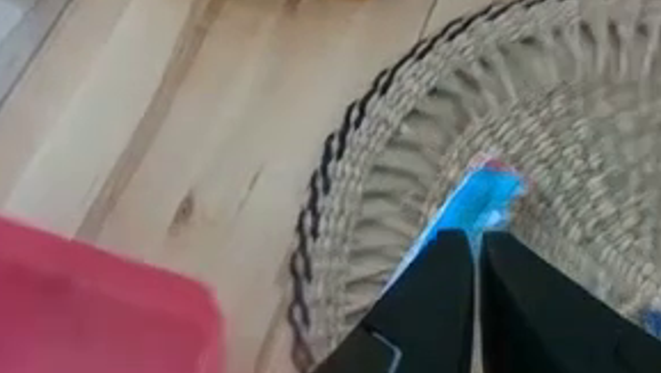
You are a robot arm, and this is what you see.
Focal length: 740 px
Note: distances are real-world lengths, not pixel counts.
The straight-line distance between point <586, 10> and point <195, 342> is 293 millimetres.
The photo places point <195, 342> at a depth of 383 millimetres.
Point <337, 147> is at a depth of 411 millimetres.
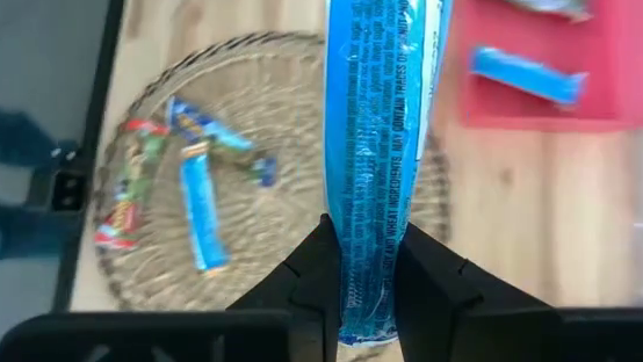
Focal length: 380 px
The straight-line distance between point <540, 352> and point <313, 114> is 375 millimetres.
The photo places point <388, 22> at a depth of 77 millimetres.
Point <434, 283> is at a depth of 68 millimetres.
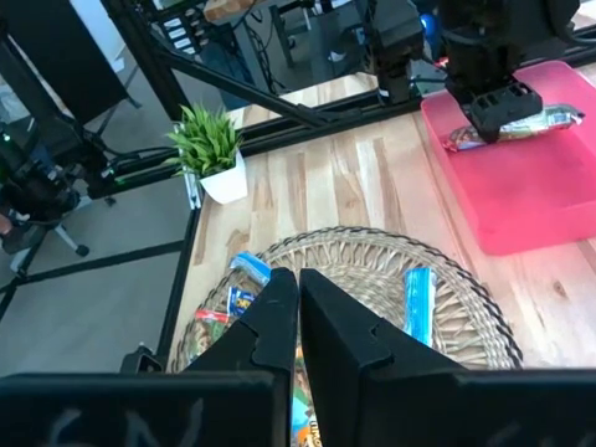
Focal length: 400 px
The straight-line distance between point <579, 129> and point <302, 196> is 372 millimetres.
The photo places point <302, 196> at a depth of 628 millimetres.
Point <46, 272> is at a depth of 2034 millimetres.
